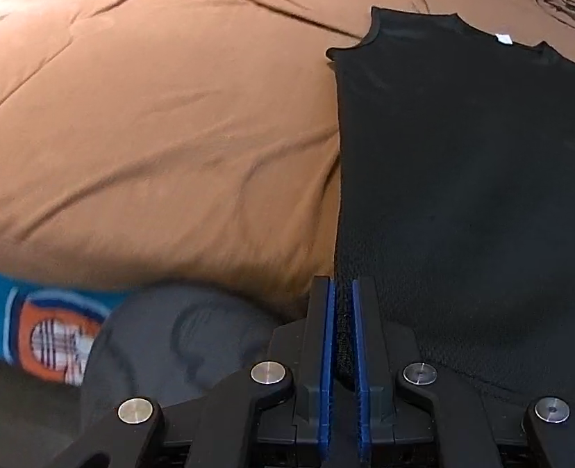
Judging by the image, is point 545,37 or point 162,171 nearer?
point 162,171

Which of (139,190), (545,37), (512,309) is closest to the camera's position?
(512,309)

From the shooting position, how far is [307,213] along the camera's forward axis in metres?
0.26

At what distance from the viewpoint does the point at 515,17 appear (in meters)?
0.64

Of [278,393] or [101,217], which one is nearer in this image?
[278,393]

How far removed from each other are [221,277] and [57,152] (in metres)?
0.15

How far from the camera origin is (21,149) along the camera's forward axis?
256 millimetres

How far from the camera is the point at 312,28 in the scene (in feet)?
1.45

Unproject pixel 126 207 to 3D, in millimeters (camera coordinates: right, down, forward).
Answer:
(-97, -13, 244)

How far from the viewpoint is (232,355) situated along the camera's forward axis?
0.675 ft

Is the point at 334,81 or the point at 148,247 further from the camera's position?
the point at 334,81

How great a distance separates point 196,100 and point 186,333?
0.631 feet

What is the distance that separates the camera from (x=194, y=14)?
16.78 inches

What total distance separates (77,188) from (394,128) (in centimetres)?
22.0

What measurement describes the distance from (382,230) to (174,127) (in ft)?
0.55

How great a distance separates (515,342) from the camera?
190mm

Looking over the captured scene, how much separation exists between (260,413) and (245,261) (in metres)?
0.17

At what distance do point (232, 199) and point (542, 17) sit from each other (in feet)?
2.65

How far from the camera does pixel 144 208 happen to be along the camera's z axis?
0.807 feet

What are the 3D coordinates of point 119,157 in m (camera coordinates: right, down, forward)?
(-0.114, -0.047, 0.268)

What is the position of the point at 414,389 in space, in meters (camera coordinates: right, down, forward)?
(0.022, 0.029, 0.074)

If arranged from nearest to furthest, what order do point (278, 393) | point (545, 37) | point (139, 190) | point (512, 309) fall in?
point (278, 393), point (512, 309), point (139, 190), point (545, 37)

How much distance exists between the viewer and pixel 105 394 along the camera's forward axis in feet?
0.61
